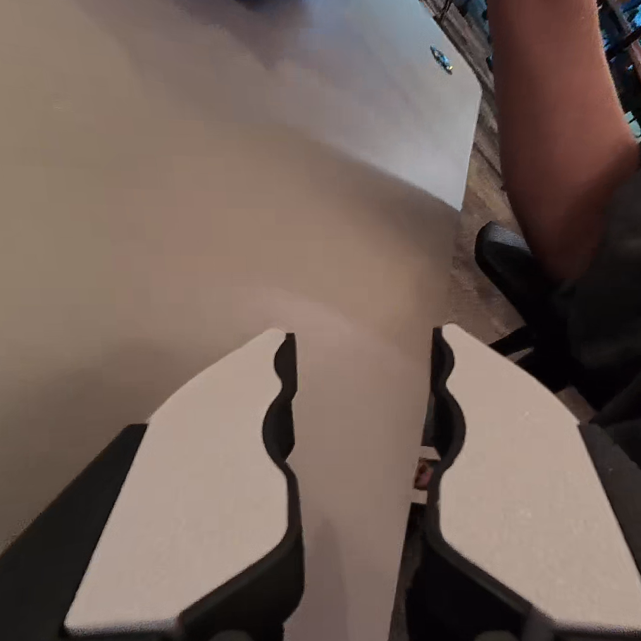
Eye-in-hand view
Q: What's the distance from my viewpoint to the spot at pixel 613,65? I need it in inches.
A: That's 129.8 inches.
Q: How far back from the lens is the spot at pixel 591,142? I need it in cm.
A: It's 32.7 centimetres away.
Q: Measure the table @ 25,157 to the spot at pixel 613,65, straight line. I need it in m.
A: Around 4.017 metres, point to point.
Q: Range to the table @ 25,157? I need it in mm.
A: Depth: 187 millimetres.
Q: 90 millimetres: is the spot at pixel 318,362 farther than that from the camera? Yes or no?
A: Yes.
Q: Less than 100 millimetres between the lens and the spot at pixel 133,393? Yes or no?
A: No.
